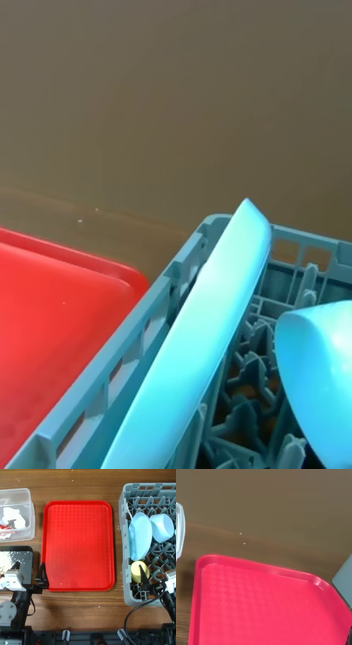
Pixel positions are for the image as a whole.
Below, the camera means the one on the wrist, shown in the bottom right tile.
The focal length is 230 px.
**Ranking the spot at pixel (231, 613) and the spot at pixel (242, 547) by distance from the camera, which comes out farther? Answer in a sentence.**
The spot at pixel (242, 547) is farther.

**Ranking the spot at pixel (213, 481) and the spot at pixel (223, 561) by distance from the camera, which comes out farther? Answer in a sentence.**
The spot at pixel (213, 481) is farther.

**Ranking the spot at pixel (257, 565) and the spot at pixel (233, 637) by distance from the camera, which comes out farther? Answer in a sentence.**
The spot at pixel (257, 565) is farther.

**What distance is the spot at pixel (221, 605) from the camera at? Answer in a sentence.**
It's 351 mm away.

